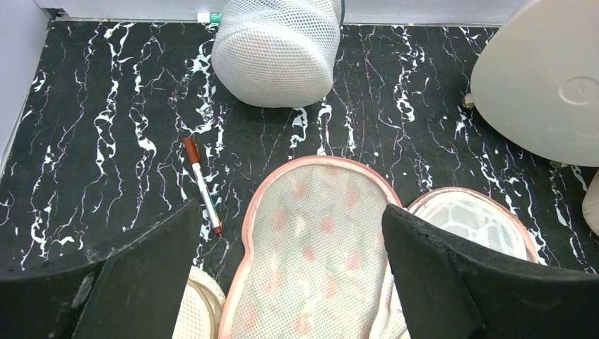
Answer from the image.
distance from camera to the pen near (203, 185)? 39 cm
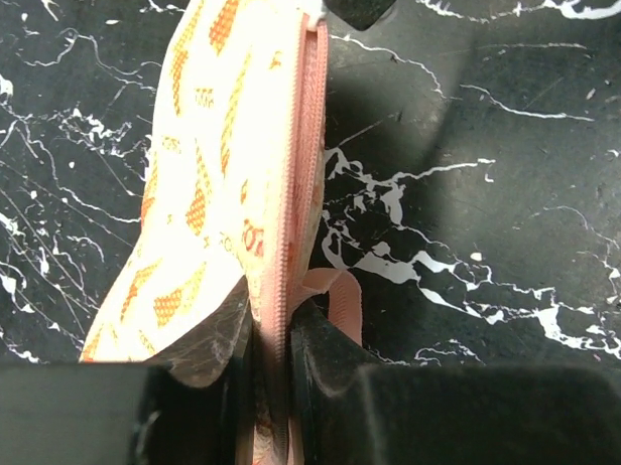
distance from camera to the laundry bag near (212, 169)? 15 cm
